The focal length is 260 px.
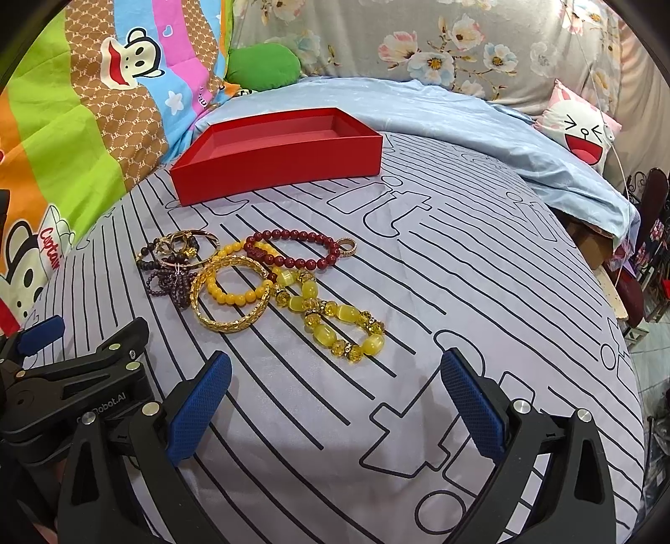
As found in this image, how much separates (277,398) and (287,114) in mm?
466

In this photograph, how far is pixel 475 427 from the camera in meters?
0.072

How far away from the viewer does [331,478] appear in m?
0.095

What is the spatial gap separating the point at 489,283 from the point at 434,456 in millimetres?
133

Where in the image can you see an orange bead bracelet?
(234, 293)

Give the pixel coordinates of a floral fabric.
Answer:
(460, 42)

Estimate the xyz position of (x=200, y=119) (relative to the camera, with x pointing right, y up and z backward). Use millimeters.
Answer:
(-337, 404, -486)

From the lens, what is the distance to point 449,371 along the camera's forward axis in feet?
0.343

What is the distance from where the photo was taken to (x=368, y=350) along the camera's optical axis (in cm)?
14.0

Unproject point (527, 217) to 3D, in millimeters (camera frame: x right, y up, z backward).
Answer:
(228, 77, -241)

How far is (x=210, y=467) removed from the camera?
0.093m

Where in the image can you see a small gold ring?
(348, 247)

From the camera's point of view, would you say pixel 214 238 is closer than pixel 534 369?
No

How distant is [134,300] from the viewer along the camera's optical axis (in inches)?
6.52

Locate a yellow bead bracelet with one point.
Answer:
[335,324]

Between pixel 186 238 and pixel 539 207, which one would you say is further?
pixel 539 207

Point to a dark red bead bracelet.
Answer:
(292, 247)

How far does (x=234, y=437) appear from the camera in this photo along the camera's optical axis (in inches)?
4.20

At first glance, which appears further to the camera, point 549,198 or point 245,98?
point 245,98

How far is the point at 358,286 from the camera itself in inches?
6.92

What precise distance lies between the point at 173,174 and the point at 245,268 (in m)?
0.154

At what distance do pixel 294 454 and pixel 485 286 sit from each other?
0.170 meters
